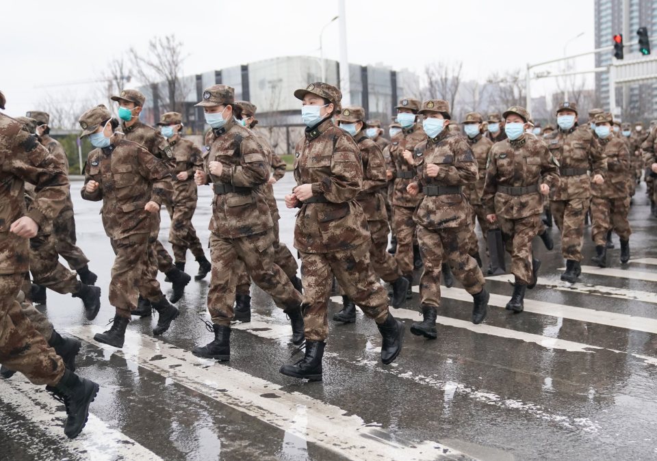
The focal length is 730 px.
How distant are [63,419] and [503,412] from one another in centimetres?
287

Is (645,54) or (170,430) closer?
(170,430)

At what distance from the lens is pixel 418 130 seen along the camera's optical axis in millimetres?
9367

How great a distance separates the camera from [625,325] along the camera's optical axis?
6.86 meters

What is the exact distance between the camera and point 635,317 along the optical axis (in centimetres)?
718

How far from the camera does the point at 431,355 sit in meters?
6.04

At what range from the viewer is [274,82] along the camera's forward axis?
67500 millimetres

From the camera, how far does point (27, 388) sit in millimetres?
5480

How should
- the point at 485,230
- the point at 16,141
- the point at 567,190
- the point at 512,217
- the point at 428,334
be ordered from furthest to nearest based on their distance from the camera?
the point at 485,230, the point at 567,190, the point at 512,217, the point at 428,334, the point at 16,141

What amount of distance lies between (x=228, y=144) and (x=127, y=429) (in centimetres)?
254

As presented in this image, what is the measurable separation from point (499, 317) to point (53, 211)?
4616mm

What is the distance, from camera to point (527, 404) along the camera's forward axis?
4.77 m

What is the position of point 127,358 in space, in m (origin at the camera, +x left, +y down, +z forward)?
(1.70, 1.08, 6.14)

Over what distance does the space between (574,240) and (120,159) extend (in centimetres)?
563

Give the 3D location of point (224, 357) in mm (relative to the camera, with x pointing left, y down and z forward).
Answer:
(853, 1038, 5949)

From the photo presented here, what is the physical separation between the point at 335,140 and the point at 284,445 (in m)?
2.27

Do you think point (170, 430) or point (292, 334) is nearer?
point (170, 430)

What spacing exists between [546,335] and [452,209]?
142 centimetres

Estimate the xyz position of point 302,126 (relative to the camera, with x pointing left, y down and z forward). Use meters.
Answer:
(2.07, -8.40, 58.56)

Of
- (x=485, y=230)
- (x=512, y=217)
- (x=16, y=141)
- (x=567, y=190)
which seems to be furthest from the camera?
(x=485, y=230)

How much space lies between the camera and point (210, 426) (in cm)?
455

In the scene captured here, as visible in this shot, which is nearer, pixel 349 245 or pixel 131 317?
pixel 349 245

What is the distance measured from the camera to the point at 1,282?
4168 mm
